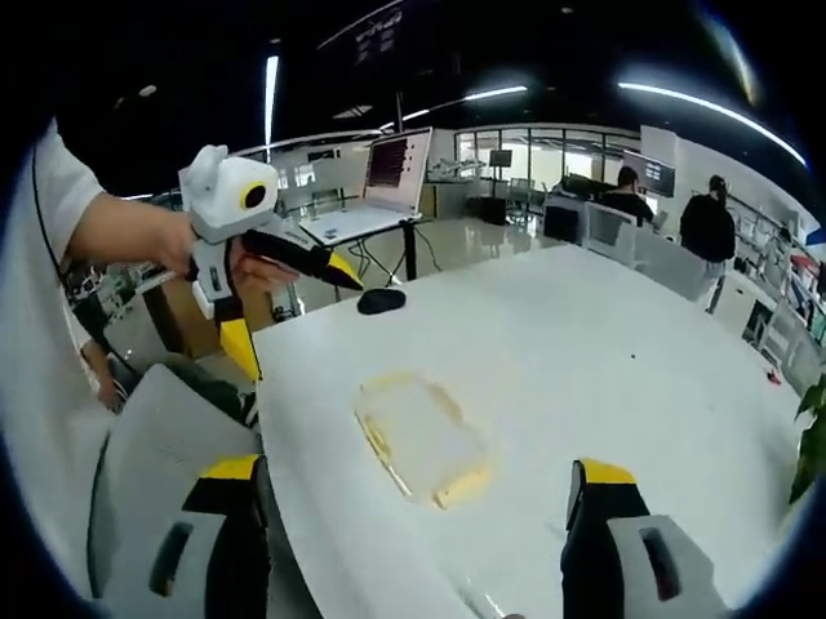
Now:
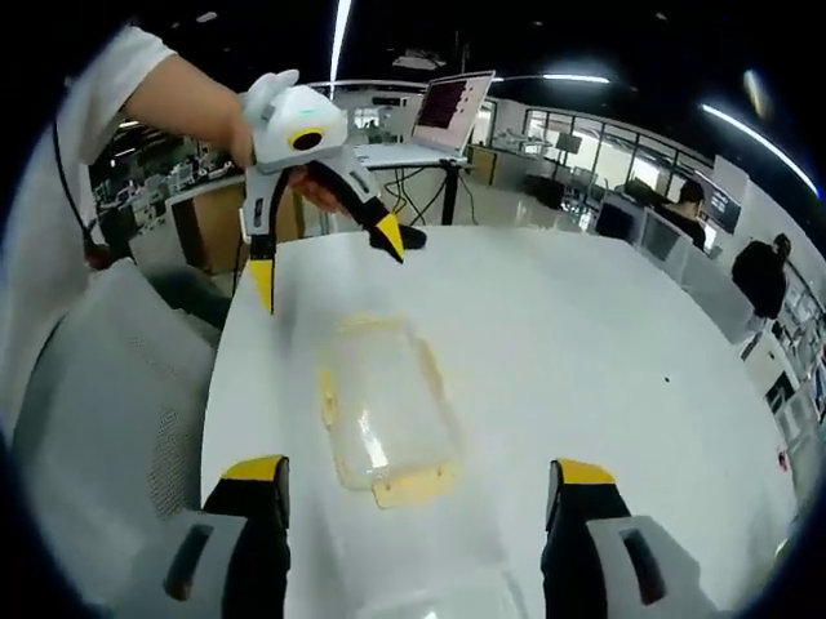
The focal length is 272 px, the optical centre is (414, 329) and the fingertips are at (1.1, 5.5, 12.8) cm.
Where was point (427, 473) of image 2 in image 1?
[471, 474]
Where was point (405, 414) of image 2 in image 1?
[440, 440]
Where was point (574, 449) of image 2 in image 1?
[584, 438]
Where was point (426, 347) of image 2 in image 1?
[438, 388]
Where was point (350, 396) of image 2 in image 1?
[392, 439]
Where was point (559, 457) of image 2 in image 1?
[580, 456]
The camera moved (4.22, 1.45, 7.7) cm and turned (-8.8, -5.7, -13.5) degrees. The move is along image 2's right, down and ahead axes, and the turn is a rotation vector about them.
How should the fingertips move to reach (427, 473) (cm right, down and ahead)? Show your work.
Match in image 1: (471, 474)
Lens distortion: significant, but it mostly cancels in the depth
Corrected for the turn = (471, 474) rotated by (8.8, 5.7, 13.5) degrees = (465, 438)
Disparity in x = 465 - 427 = 38 px
Pixels from centre = 465 - 414 = 51 px
Depth = (focal length * move right - pixels from centre * move ahead) / disparity = (272 * 4.22 - 51 * 7.7) / 38 = (1147.84 - 392.7) / 38 = 755.14 / 38 = 19.9 cm
Right of the camera ~ 1.1 cm
Down from the camera ~ 11.7 cm
From the fingertips = (right, down, depth) - fingertips = (1.1, 11.7, 19.9) - (1.1, 5.5, 12.8) = (0.0, 6.2, 7.1) cm
If I closed now, would that point be between the fingertips? no
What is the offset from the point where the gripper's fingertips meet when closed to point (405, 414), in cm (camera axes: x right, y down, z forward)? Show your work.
Match in image 1: (440, 440)
Lens distortion: small
Corrected for the turn = (440, 440) rotated by (8.8, 5.7, 13.5) degrees = (444, 401)
Disparity in x = 444 - 405 = 39 px
Pixels from centre = 444 - 414 = 30 px
Depth = (focal length * move right - pixels from centre * move ahead) / disparity = (272 * 4.22 - 30 * 7.7) / 39 = (1147.84 - 231) / 39 = 916.84 / 39 = 23.5 cm
Right of the camera ~ -0.8 cm
Down from the camera ~ 7.6 cm
From the fingertips = (right, down, depth) - fingertips = (-0.8, 7.6, 23.5) - (1.1, 5.5, 12.8) = (-1.9, 2.1, 10.7) cm
If I closed now, would that point be between the fingertips? no
